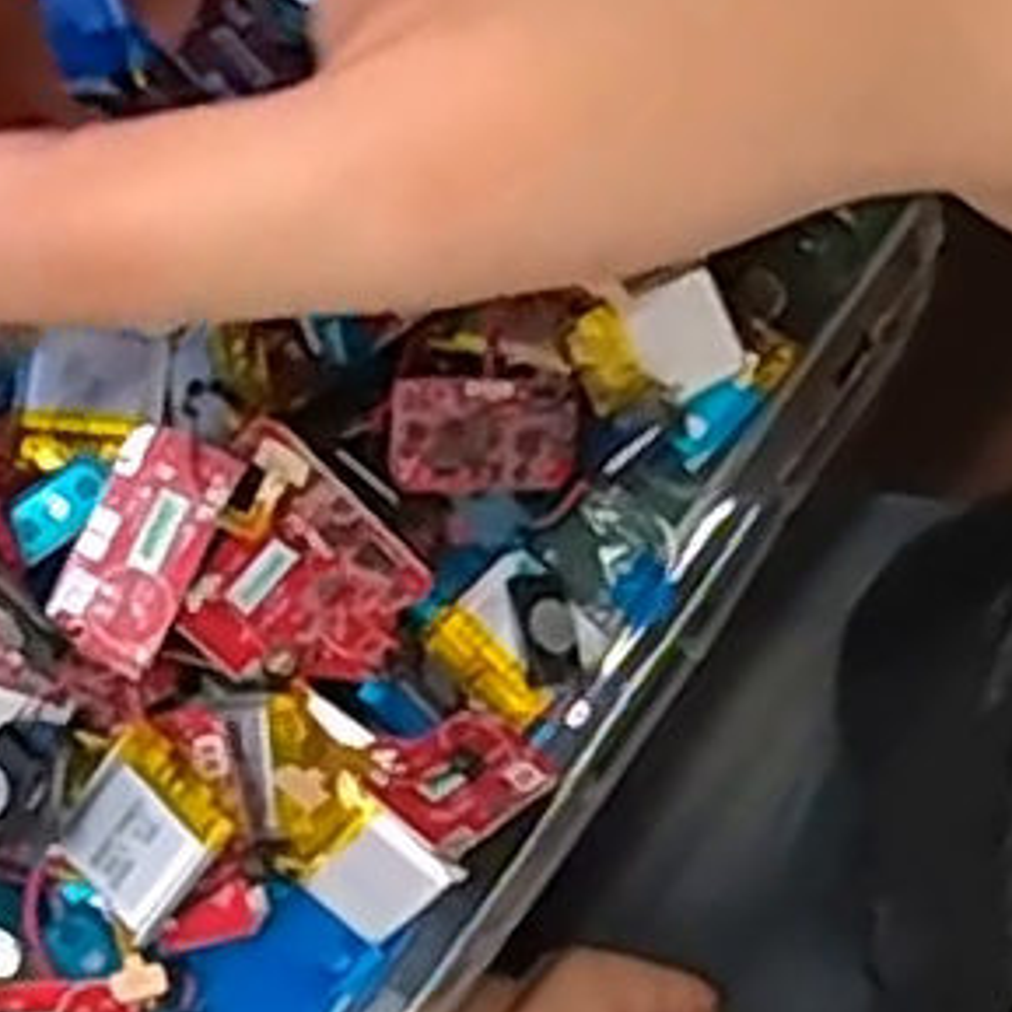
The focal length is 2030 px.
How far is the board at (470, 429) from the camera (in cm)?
26.1
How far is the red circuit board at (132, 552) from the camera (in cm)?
24.6
